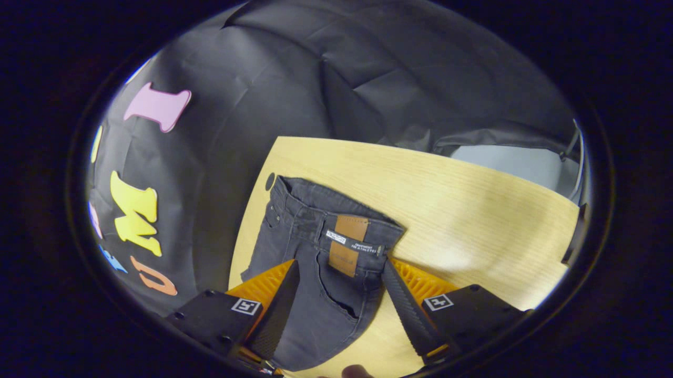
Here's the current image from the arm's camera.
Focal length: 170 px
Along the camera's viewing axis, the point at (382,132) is 82.3 cm out.
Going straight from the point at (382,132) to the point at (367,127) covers 11.6 cm.
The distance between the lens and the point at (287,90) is 46.7 cm.
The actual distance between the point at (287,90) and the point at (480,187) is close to 62.4 cm.
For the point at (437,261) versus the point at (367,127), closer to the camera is the point at (437,261).
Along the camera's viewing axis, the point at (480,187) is 11.6 cm out.
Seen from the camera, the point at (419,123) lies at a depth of 68.7 cm.
